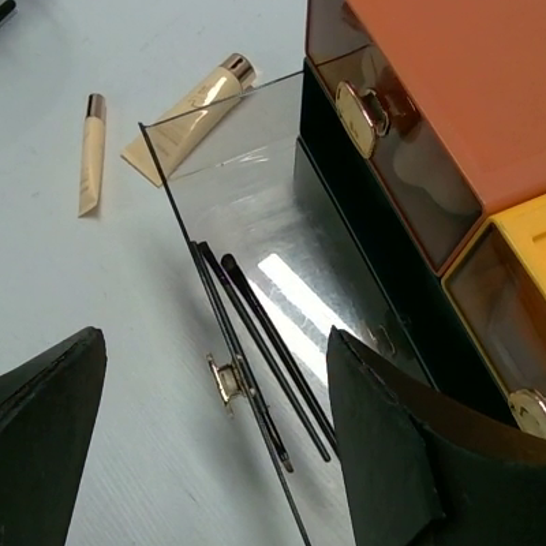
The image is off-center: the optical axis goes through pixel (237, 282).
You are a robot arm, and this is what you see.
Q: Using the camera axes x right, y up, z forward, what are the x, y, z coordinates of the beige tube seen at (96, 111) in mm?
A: -135, 163, 507
